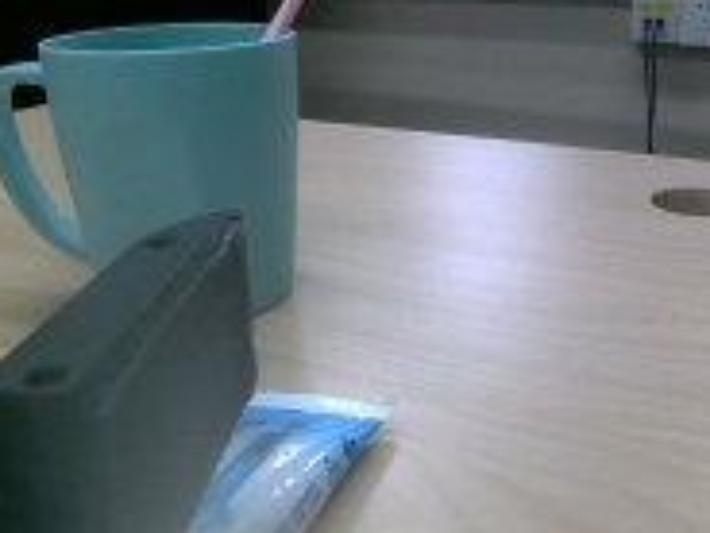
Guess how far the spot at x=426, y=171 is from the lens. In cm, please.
about 49 centimeters

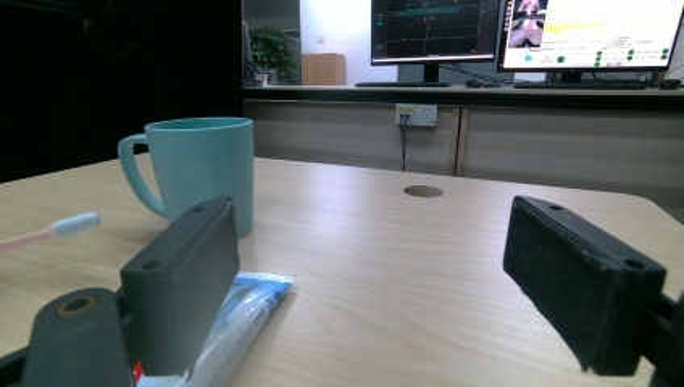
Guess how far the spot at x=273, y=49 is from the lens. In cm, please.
about 224 centimeters

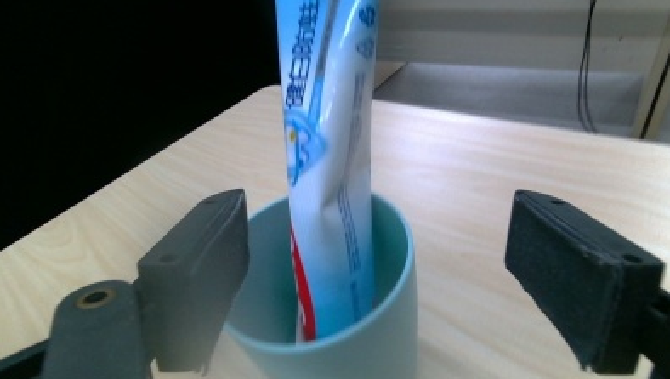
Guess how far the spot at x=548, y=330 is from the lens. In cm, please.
about 20 centimeters

